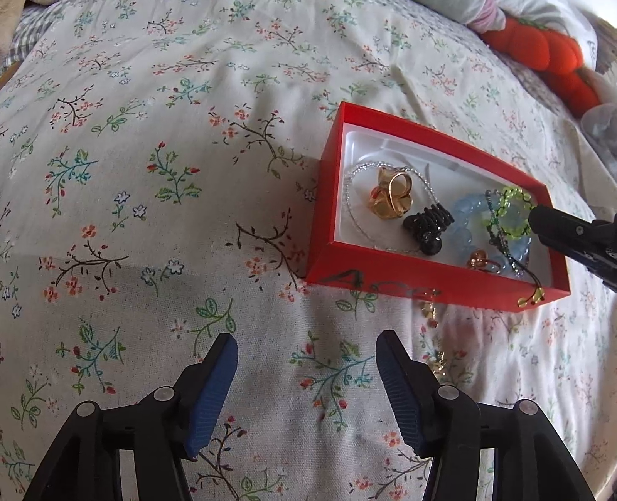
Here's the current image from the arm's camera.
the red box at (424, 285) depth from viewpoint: 14.7 centimeters.
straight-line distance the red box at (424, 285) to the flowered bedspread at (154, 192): 16.9 centimeters.
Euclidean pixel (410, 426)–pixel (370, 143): 15.2 centimeters.
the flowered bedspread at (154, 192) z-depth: 15.3 centimeters.
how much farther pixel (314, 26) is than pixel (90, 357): 16.1 centimeters.
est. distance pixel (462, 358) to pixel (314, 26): 39.3 centimeters.
